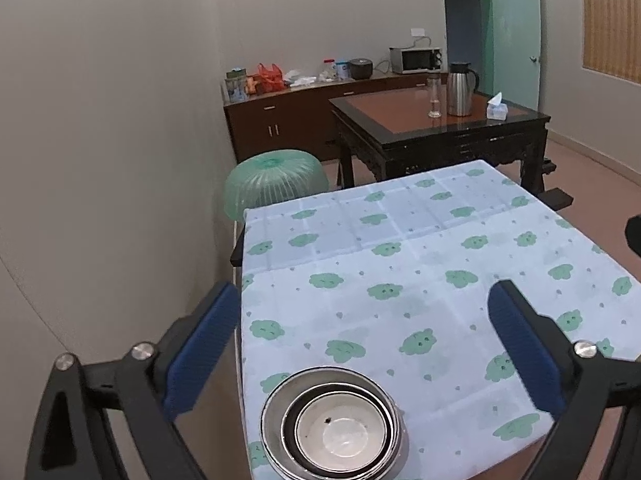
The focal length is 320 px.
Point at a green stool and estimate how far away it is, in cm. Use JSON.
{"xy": [277, 176], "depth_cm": 147.7}
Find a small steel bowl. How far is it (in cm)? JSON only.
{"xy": [294, 396], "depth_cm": 32.7}
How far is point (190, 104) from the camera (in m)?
1.451
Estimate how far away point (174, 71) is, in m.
1.189
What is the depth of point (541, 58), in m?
3.089
